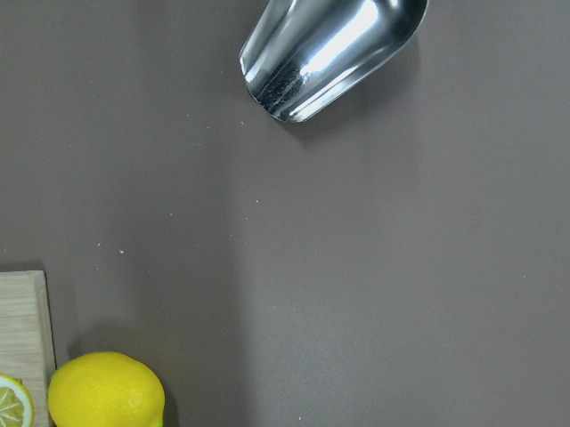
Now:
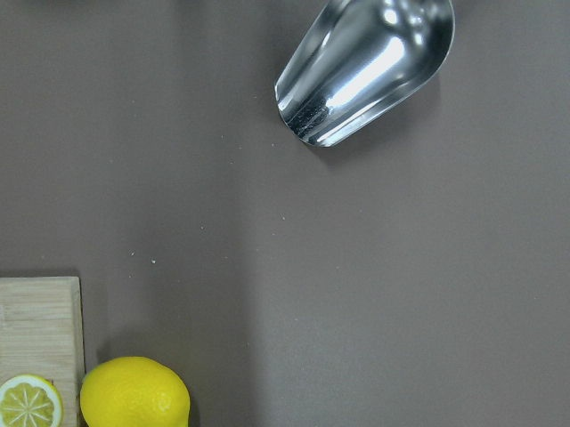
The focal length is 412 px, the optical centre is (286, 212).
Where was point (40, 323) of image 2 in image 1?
[4, 320]
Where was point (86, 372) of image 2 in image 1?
[56, 370]
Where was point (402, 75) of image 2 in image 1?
[379, 38]
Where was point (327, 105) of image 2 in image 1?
[301, 74]
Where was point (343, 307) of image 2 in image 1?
[324, 292]
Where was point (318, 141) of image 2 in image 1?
[290, 116]
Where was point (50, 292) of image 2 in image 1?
[13, 287]
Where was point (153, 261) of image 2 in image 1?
[121, 252]
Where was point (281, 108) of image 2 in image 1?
[249, 81]
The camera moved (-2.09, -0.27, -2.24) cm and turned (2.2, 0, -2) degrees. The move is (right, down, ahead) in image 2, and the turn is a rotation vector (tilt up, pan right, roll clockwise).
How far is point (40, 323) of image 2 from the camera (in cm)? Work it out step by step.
In image 1: (4, 320)
Lens distortion: small
With the camera's turn undone = (4, 320) rotated by (-2.2, 0, 2) degrees = (-3, 327)
Parallax in x = -3 - 40 = -43 px
Pixels from centre = -3 - 286 = -289 px
Depth = (focal length * move right - pixels from centre * move ahead) / parallax = (412 * (-2.09) - (-289) * (-2.24)) / (-43) = (-861.08 - 647.36) / (-43) = -1508.44 / (-43) = 35.1 cm
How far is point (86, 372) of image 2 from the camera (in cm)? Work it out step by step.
In image 1: (56, 370)
Lens distortion: small
With the camera's turn undone = (56, 370) rotated by (-2.2, 0, 2) degrees = (47, 380)
Parallax in x = 47 - 86 = -39 px
Pixels from centre = 47 - 286 = -239 px
Depth = (focal length * move right - pixels from centre * move ahead) / parallax = (412 * (-2.09) - (-239) * (-2.24)) / (-39) = (-861.08 - 535.36) / (-39) = -1396.44 / (-39) = 35.8 cm
